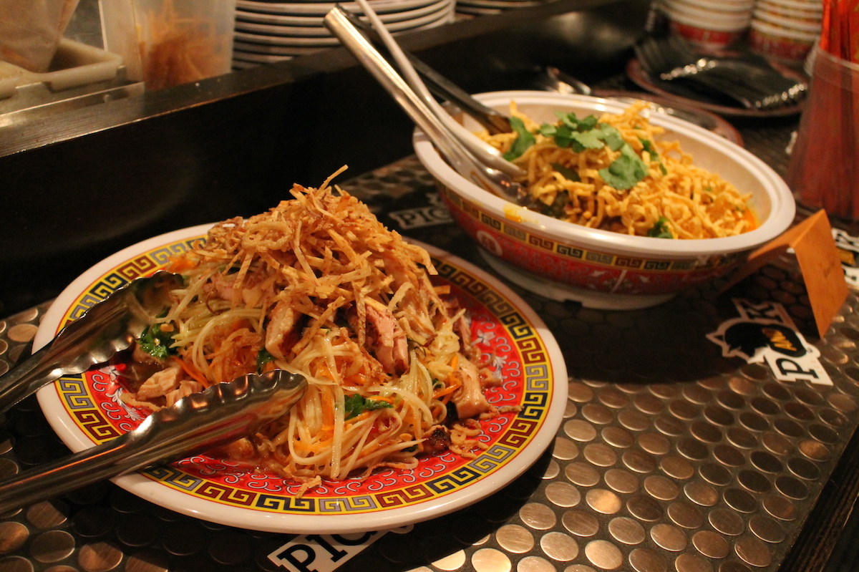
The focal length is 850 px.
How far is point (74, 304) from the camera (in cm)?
52.7
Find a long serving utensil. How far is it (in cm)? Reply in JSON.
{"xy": [444, 85], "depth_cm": 72.4}
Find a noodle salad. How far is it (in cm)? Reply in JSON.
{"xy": [323, 335], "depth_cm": 51.9}
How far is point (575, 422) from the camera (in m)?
0.568
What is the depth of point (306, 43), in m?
0.777
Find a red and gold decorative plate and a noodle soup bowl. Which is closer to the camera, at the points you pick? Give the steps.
Red and gold decorative plate: pixel (331, 500), depth ≈ 44.6 cm
Noodle soup bowl: pixel (606, 250), depth ≈ 58.7 cm
Compare the depths: 44.6 < 58.7
Answer: red and gold decorative plate
